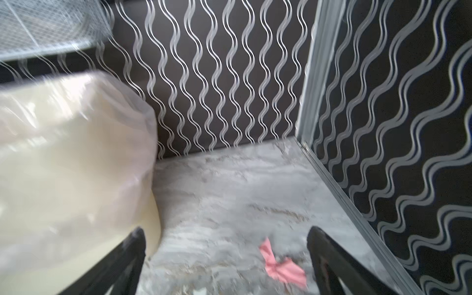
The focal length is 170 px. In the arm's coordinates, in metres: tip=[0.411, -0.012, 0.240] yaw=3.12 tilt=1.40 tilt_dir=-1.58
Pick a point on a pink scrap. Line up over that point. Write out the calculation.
Pink scrap: pixel (282, 268)
Going straight down, the gripper lands: below the image
Gap right in the image: about 0.067 m
Gap up in the image: about 0.051 m
Image right, in the arm's axes = (cos(yaw), sin(yaw)) = (cos(3.12), sin(3.12)) = (-1.000, 0.022)
Image up, in the arm's axes = (-sin(yaw), cos(yaw)) = (-0.022, -1.000)
Move = gap right * image right + gap up * image up = 0.067 * (-1.000, 0.022) + 0.051 * (-0.022, -1.000) = (-0.068, -0.050) m
Target = tip + move = (0.411, -0.012) + (-0.068, -0.050) = (0.343, -0.062) m
Distance to move = sqrt((-0.068)^2 + (-0.050)^2) = 0.084 m
Already lined up (within 0.02 m)? 0.084 >= 0.02, so no
